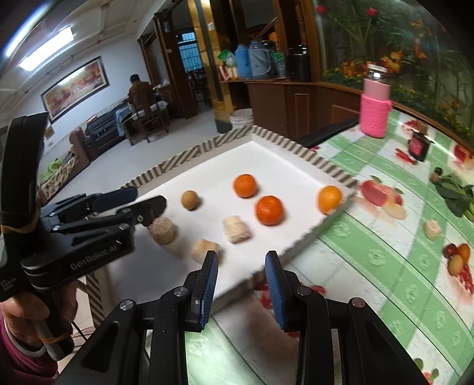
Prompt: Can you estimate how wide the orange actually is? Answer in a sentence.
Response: A grasp on the orange requires a jaw opening of about 33 mm.

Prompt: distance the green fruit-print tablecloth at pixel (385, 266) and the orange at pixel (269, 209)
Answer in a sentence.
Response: The vector from the green fruit-print tablecloth to the orange has a length of 152 mm.

